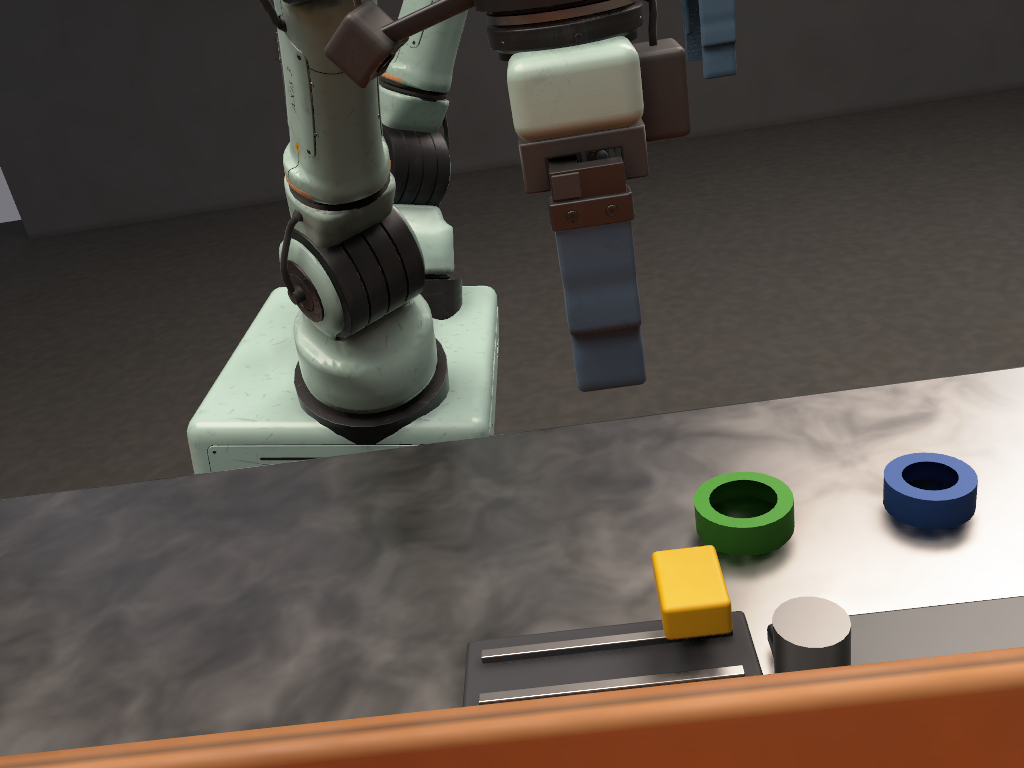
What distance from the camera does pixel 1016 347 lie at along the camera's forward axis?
255.8cm

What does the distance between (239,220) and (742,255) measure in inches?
108.59

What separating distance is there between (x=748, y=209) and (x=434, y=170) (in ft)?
9.739

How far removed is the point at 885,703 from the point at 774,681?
0.032 meters

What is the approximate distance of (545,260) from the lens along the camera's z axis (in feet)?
12.236

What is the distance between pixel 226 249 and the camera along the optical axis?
14.942 ft

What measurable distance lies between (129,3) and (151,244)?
47.21 inches

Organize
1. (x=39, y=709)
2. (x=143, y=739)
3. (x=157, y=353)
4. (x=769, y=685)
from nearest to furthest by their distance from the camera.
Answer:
1. (x=769, y=685)
2. (x=143, y=739)
3. (x=39, y=709)
4. (x=157, y=353)

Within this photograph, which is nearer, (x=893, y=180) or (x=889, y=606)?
(x=889, y=606)

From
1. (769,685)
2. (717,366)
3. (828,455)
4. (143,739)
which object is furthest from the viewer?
(717,366)

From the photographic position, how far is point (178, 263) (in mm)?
4473

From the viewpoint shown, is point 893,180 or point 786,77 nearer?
point 893,180

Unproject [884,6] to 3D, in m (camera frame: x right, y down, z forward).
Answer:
(1.848, -1.873, 4.744)

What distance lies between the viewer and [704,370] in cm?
271.9

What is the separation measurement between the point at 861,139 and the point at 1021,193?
3.559 ft

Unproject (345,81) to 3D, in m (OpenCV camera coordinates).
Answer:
(-0.118, -0.214, 0.675)

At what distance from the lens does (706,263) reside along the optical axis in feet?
11.282

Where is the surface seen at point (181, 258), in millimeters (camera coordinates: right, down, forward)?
(-1569, -596, 4539)

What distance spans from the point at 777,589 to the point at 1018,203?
3.446 metres

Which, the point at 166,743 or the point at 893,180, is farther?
the point at 893,180

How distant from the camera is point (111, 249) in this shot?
192.12 inches

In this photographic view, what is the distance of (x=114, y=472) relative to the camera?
2.730 metres

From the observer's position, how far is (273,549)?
0.700 metres
